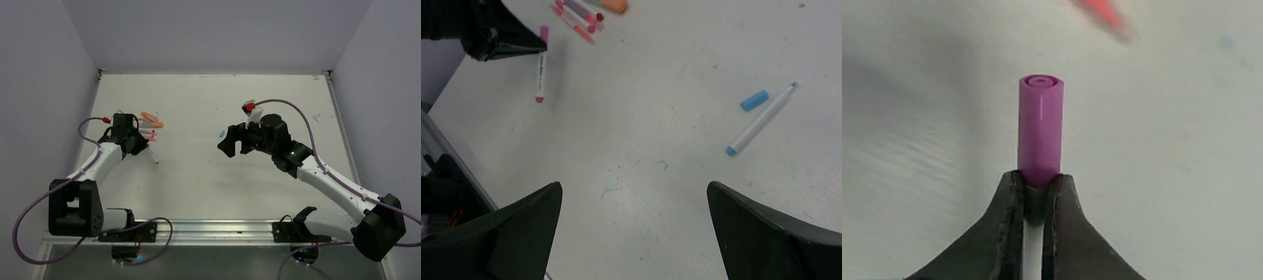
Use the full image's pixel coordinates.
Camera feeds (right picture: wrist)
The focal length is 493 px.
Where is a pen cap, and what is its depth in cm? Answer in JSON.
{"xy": [1040, 123], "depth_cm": 13.2}
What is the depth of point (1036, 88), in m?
0.130
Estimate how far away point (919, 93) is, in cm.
18.1
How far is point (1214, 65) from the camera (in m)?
0.232
